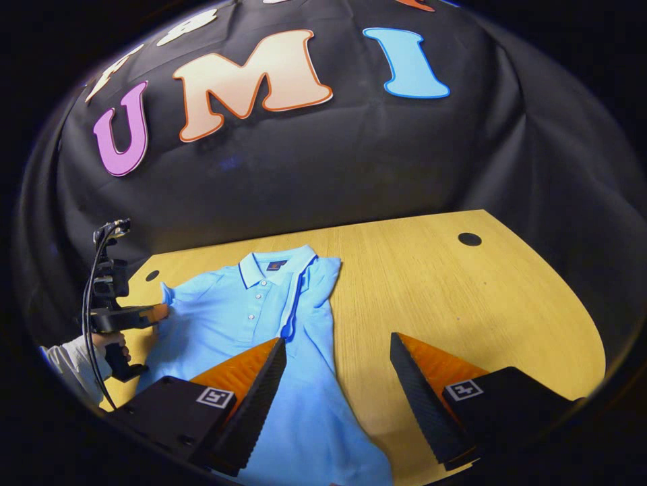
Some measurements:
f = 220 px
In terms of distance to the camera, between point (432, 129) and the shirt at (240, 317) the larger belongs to point (432, 129).
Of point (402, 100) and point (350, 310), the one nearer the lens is point (350, 310).
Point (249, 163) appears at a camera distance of 17 inches.
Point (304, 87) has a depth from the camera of 13 inches.
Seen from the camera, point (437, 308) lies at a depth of 10 inches.
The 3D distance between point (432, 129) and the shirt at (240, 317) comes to 23 inches.
